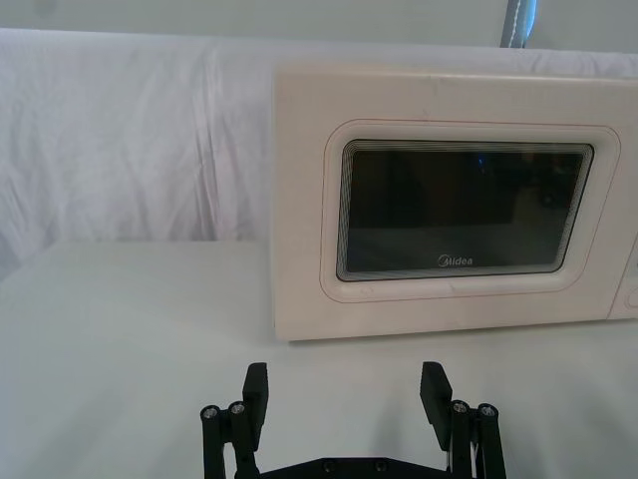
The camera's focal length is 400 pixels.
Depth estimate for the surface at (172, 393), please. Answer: Estimated at 33.5 cm.
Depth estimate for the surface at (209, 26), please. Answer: 79.6 cm, roughly.
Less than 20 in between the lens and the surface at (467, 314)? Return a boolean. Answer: True
